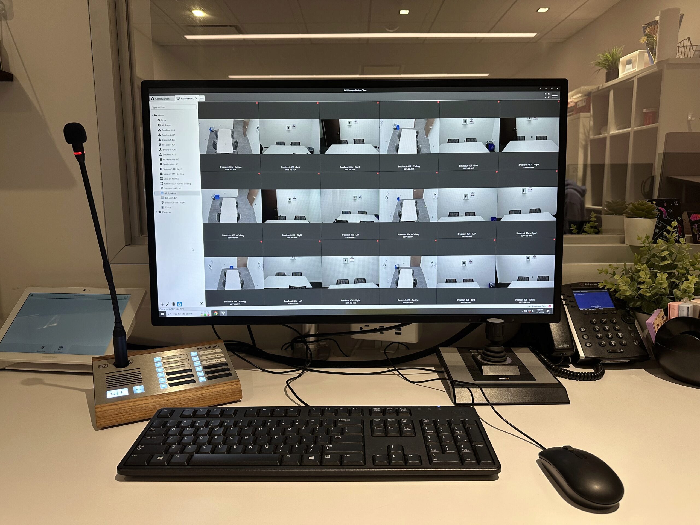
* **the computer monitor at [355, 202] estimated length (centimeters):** 63.3
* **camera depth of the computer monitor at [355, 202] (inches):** 33.7
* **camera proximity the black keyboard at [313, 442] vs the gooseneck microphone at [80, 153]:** black keyboard
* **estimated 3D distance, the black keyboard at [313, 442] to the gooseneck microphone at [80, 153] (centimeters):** 51.2
